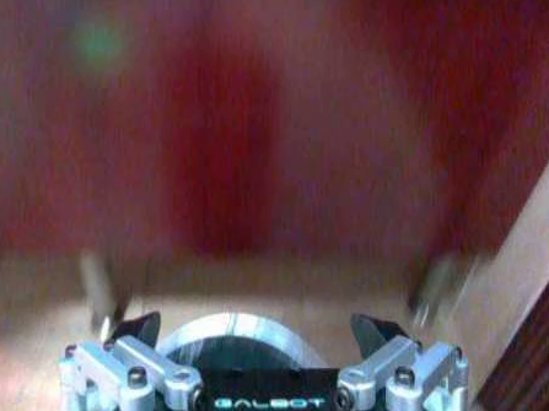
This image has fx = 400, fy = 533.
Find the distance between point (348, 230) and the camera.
58.3 cm
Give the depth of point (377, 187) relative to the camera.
54.6 cm
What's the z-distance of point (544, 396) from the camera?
58.0 cm
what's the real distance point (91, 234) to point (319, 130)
32.1 cm
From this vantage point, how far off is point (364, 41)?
43.1 cm
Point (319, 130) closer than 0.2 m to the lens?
no
